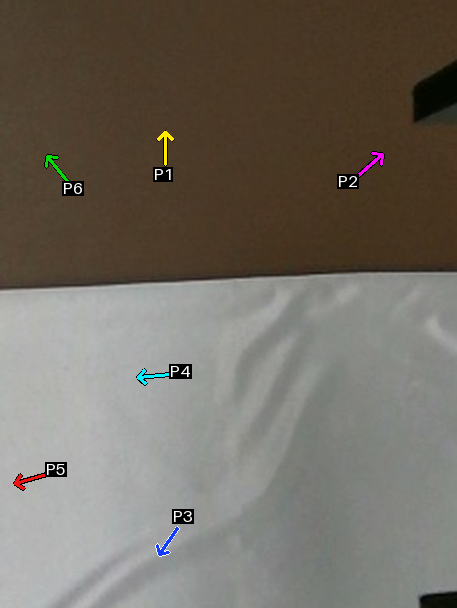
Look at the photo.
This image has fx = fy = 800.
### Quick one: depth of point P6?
Close to 23.6 inches.

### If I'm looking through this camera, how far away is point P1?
Depth: 24.4 inches.

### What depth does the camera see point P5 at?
Roughly 23.2 inches from the viewpoint.

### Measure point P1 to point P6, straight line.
Best guess: 3.7 inches.

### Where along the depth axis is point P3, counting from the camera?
24.0 inches.

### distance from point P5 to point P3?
About 4.9 inches, straight-line.

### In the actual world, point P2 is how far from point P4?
Straight line: 10.5 inches.

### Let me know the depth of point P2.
Roughly 25.8 inches.

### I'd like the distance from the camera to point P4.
The camera is 24.1 inches from point P4.

